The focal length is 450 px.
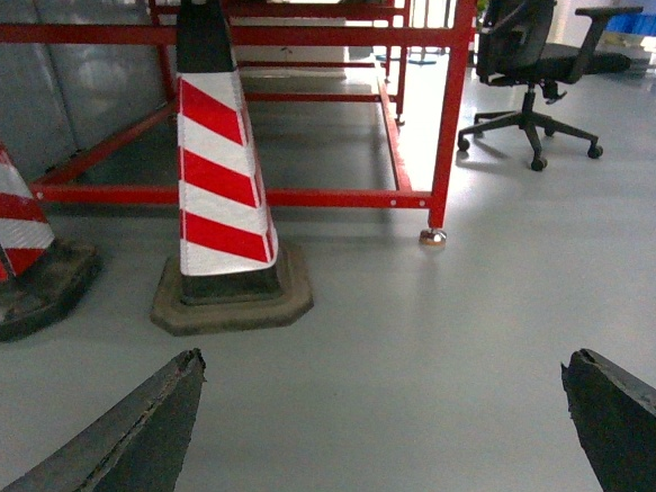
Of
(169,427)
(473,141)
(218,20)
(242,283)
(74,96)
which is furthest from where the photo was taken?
(473,141)

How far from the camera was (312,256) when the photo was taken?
127.7cm

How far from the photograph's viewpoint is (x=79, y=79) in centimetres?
178.9

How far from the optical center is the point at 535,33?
1734mm

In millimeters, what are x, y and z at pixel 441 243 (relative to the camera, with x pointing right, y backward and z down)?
(338, -1331, -6)

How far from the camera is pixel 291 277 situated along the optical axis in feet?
3.68

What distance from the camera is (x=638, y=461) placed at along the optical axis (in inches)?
2.90

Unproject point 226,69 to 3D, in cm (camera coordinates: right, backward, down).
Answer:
(-19.1, -86.8, -33.5)

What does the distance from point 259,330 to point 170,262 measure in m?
0.36

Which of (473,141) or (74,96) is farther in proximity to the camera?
(473,141)

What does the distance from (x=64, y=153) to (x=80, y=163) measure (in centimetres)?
21.7

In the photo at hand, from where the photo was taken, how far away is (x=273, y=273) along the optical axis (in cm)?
103.7

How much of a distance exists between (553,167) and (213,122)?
1565mm

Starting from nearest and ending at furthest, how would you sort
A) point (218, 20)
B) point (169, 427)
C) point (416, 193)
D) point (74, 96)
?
point (169, 427) → point (218, 20) → point (416, 193) → point (74, 96)

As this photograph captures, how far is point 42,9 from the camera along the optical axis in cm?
160.5

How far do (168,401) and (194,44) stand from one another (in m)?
0.89

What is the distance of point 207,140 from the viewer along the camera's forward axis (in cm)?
90.8

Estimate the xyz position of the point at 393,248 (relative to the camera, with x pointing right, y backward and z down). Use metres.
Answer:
(0.191, -1.313, 0.008)

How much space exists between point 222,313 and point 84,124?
1.28 meters

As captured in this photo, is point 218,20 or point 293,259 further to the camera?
point 293,259

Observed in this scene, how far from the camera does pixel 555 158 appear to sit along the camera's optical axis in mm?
2016

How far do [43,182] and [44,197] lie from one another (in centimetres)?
8.6

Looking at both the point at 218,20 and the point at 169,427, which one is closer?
the point at 169,427
